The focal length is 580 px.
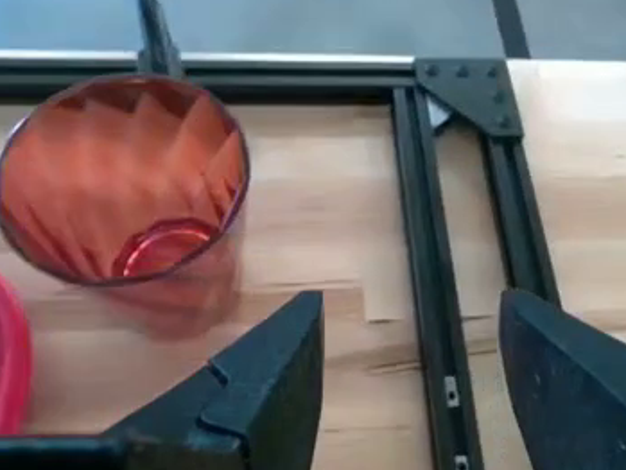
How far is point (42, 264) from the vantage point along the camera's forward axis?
229 mm

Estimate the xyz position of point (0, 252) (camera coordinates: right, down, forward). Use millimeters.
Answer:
(-168, 9, 330)

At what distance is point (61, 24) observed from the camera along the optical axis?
151.2 centimetres

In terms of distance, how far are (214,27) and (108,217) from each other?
4.502 ft

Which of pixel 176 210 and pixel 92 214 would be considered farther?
pixel 176 210

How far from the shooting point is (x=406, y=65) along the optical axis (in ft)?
1.229

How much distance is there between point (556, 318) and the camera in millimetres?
87

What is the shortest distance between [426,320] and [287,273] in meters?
0.080

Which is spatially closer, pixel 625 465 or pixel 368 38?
pixel 625 465

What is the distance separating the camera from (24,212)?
235mm

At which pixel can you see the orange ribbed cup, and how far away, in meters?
[122,183], 0.278 meters

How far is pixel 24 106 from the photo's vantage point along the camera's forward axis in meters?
0.371

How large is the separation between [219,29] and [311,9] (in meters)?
0.256

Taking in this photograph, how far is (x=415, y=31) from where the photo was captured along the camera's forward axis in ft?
5.147

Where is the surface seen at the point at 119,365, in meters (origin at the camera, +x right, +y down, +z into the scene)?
(-0.097, 0.065, 0.305)

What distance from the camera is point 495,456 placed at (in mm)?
282

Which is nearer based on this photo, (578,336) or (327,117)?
(578,336)

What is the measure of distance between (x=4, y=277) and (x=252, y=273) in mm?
128
